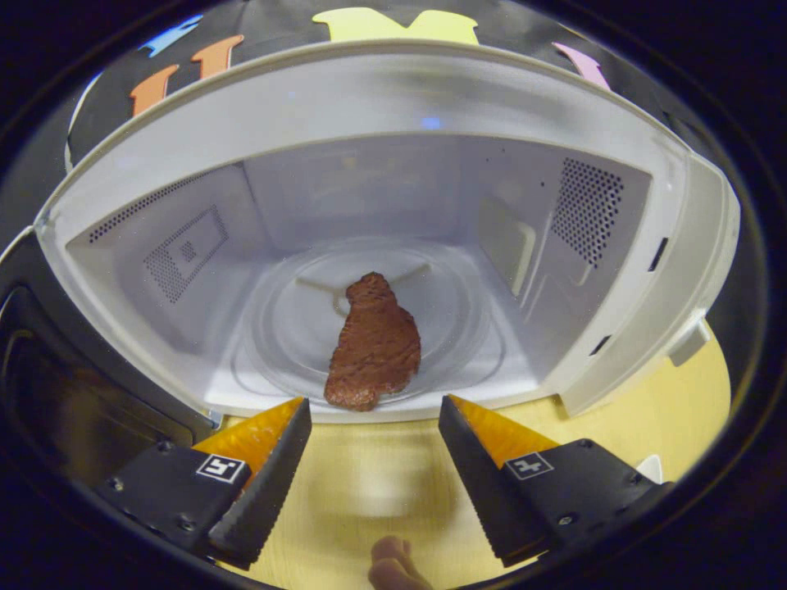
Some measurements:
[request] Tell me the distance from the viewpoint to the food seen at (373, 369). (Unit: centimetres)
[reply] 20.9cm
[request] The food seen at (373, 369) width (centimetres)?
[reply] 7.5cm
